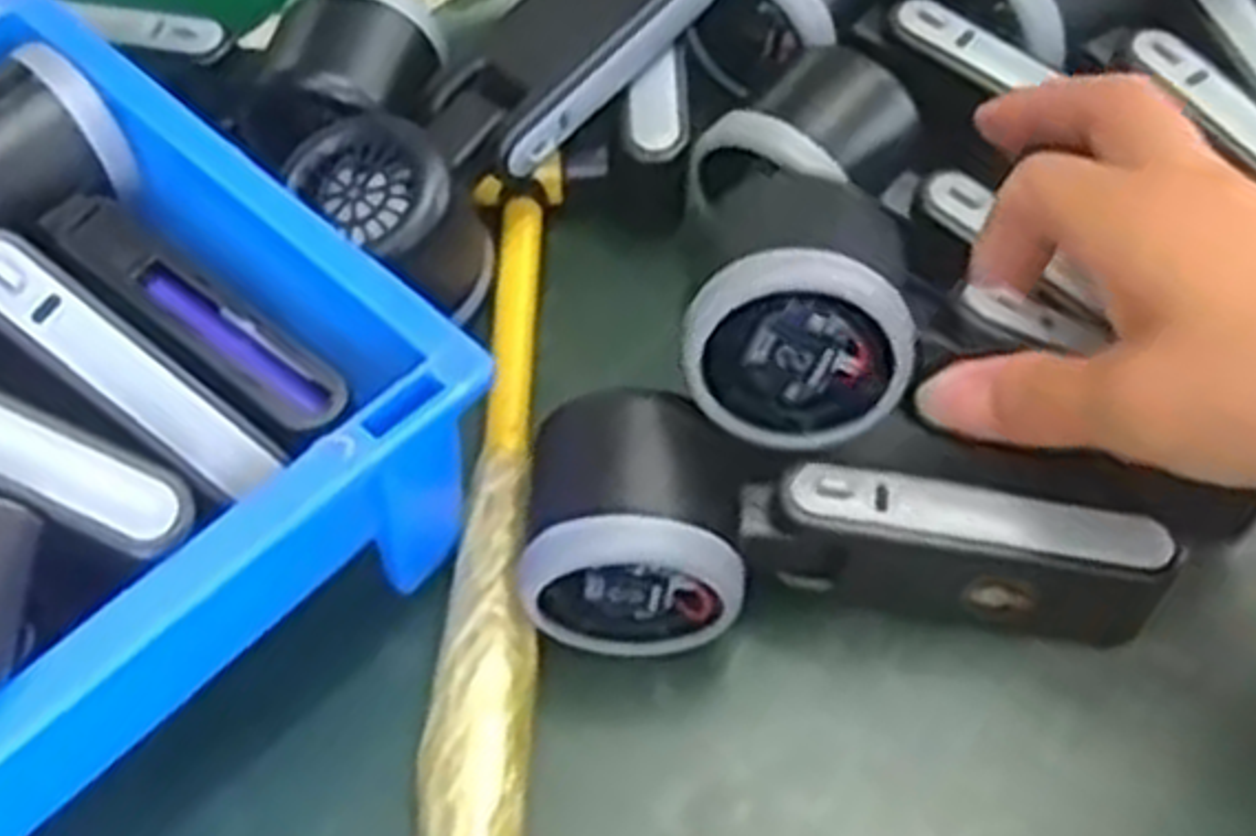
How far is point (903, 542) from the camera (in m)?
0.400
